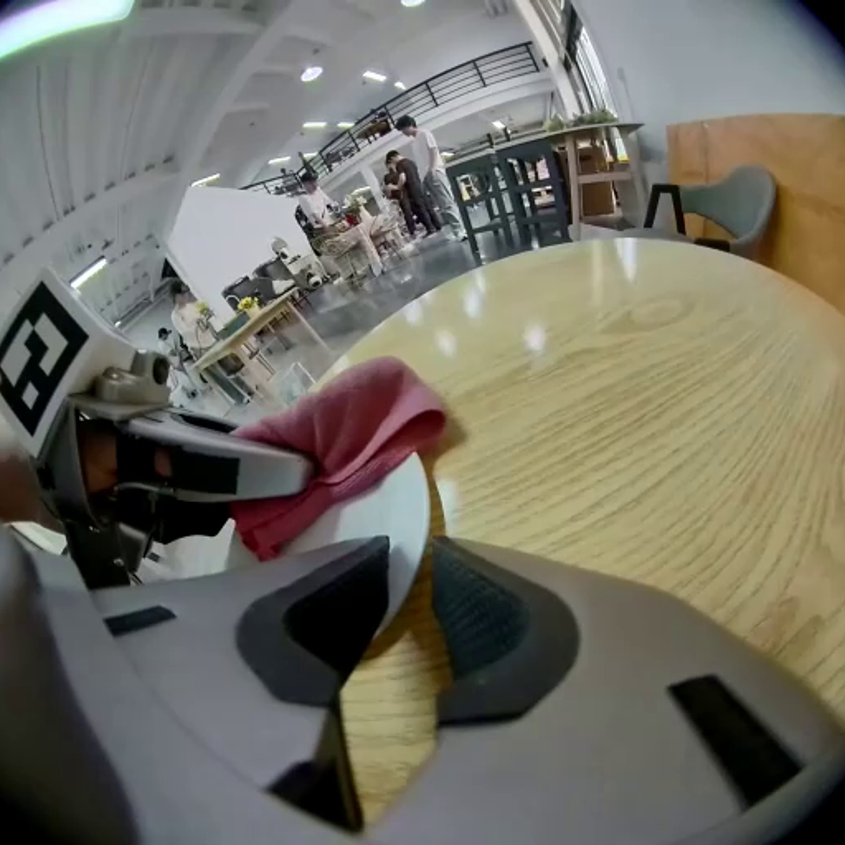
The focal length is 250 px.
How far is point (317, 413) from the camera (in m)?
0.148
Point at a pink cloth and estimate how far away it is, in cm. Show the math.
Location: (375, 415)
Edges: (295, 407), (357, 492)
Apparent span = √((357 - 295)² + (492 - 407)²) = 105 px
Actual span ≈ 6.6 cm
Depth = focal length · actual span / apparent span = 250 · 6.6 / 105 = 15.7 cm
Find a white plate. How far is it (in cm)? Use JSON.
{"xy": [396, 509], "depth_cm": 12.4}
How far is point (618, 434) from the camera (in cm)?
10.0
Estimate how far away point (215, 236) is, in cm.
318.2
